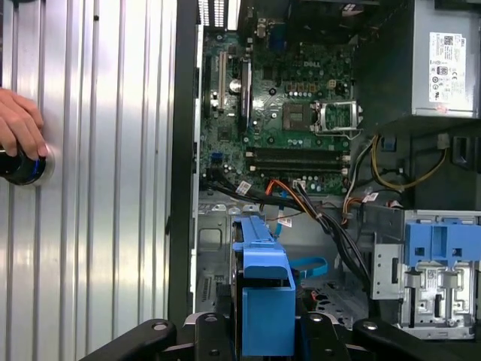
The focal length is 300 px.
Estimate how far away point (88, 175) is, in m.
0.46
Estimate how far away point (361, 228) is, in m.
0.40
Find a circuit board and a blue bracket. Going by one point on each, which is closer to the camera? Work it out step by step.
Circuit board: at (278, 146), depth ≈ 46.0 cm
Blue bracket: at (446, 242), depth ≈ 31.6 cm
Compare the depths: 31.6 < 46.0
Closer: blue bracket
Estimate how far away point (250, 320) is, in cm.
11.8
